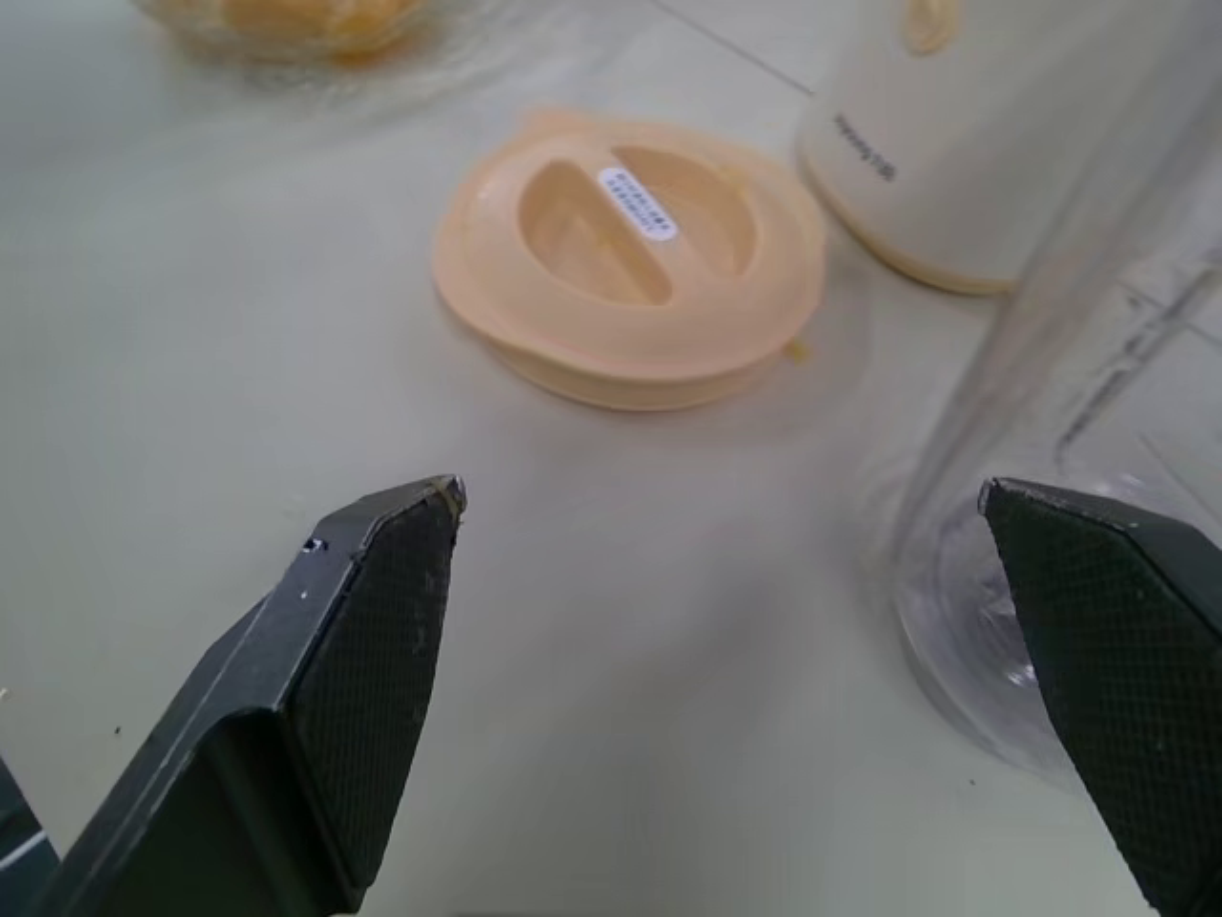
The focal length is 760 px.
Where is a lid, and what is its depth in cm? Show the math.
Pixel: (634, 262)
Opposite edges: (445, 217), (812, 309)
Size in the image = √((812 − 445)² + (309 − 217)²) = 378 px
Physical size ≈ 12.6 cm
Depth = focal length × physical size ÷ size in the image = 760 × 12.6 ÷ 378 = 25.3 cm
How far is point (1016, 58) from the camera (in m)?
0.23
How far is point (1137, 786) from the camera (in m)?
0.07
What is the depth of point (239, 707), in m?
0.06
